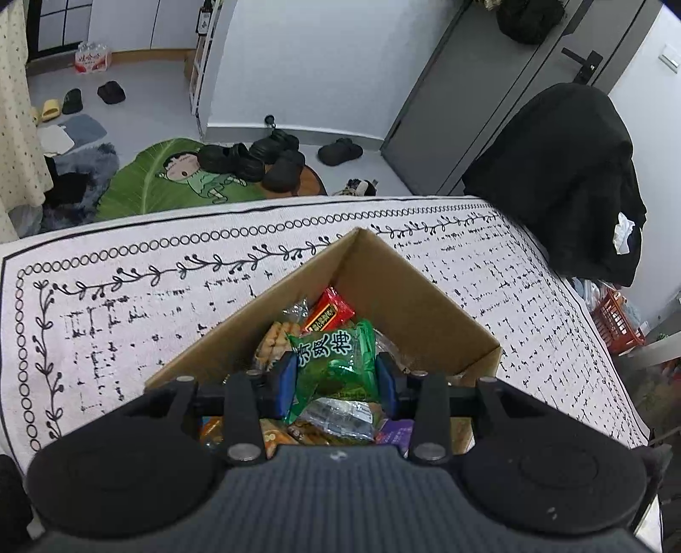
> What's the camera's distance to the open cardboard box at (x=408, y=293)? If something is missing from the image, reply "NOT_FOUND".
Roughly 251 millimetres.
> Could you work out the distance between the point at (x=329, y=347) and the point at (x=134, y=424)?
Just about 91 millimetres.
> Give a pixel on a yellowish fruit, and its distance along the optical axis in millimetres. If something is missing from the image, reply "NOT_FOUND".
NOT_FOUND
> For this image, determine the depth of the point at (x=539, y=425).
Its depth is about 60 millimetres.
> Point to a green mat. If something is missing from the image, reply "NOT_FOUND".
(x=178, y=178)
